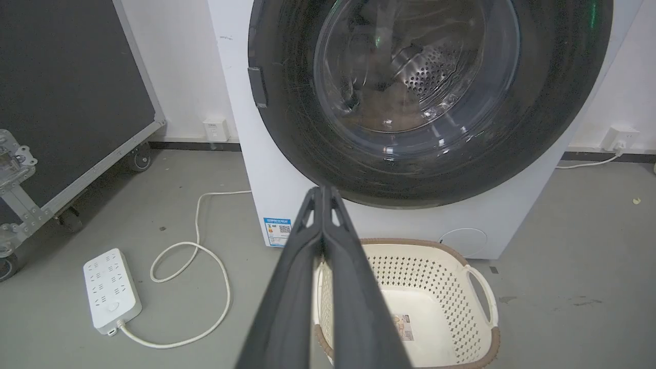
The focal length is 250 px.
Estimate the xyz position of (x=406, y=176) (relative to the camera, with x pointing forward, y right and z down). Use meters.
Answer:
(0.459, 0.146, -0.003)

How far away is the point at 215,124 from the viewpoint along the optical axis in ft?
3.607

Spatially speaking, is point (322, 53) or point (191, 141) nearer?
point (322, 53)

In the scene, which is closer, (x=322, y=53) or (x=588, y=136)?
(x=322, y=53)

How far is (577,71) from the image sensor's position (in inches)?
12.52

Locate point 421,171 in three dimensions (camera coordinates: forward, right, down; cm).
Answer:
(45.3, 17.0, -1.3)

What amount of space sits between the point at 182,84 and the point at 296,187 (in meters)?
0.835

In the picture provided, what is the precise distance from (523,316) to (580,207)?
53.5 centimetres

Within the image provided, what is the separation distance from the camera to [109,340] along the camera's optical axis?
1.746 ft

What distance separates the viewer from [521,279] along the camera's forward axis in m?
0.621

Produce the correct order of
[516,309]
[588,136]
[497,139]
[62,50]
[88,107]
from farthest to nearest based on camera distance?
[588,136], [88,107], [62,50], [516,309], [497,139]

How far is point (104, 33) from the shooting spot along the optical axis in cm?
80.4

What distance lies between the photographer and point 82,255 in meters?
0.729

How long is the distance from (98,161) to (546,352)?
133.6cm

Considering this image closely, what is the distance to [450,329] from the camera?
51.2cm

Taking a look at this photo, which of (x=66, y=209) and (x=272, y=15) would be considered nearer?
(x=272, y=15)

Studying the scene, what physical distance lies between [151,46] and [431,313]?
1293 millimetres

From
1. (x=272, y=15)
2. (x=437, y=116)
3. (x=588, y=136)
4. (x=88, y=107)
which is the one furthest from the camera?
(x=588, y=136)

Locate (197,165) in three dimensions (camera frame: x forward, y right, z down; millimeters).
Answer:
(1110, -581, -59)

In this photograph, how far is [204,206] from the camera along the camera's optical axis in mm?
884

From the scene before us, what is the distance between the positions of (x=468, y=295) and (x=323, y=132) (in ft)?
1.352

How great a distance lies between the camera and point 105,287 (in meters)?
0.607

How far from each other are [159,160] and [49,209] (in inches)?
21.06
